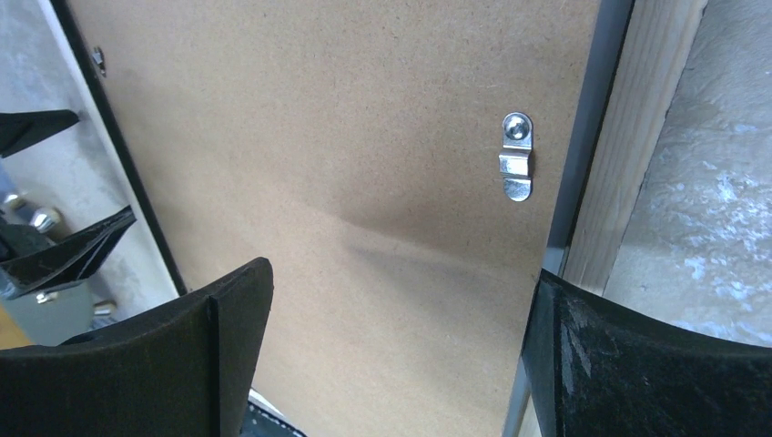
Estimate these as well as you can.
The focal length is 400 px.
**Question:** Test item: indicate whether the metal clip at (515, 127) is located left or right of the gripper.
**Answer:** right

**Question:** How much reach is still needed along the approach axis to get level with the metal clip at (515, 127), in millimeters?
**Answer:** 20 millimeters

